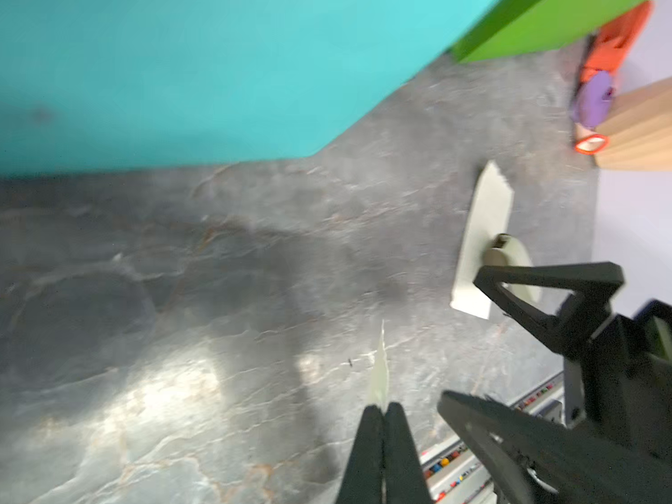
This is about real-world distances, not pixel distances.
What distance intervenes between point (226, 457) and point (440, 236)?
0.640 ft

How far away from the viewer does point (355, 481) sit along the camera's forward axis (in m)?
0.07

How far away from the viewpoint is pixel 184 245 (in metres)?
0.14

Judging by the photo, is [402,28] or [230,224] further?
[230,224]

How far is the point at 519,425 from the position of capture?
0.09 meters

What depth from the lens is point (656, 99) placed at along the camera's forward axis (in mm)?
380

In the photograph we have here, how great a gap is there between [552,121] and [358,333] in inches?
14.65

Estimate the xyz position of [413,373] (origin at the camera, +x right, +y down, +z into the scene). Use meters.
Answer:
(0.063, 0.091, 0.236)

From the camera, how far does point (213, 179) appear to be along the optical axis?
146 millimetres

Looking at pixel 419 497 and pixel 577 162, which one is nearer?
pixel 419 497

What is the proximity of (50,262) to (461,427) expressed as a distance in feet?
0.51

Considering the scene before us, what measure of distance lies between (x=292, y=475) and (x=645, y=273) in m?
0.65

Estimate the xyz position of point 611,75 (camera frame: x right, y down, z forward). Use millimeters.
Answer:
(422, -253, 410)

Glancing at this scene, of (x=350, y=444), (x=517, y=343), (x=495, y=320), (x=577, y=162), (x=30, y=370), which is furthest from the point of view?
(x=577, y=162)

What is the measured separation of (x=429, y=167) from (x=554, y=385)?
411 millimetres

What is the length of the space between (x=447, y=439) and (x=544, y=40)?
0.36 metres

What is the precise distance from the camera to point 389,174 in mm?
205

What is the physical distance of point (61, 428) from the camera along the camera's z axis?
12.5 cm

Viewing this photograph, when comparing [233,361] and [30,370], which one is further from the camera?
[233,361]

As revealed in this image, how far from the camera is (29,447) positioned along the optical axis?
12.1 centimetres

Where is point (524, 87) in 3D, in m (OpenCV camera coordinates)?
(0.209, -0.170, 0.309)

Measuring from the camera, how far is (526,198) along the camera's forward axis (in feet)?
1.08

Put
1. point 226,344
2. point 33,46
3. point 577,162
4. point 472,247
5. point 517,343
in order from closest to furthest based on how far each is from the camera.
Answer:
point 33,46, point 226,344, point 472,247, point 517,343, point 577,162
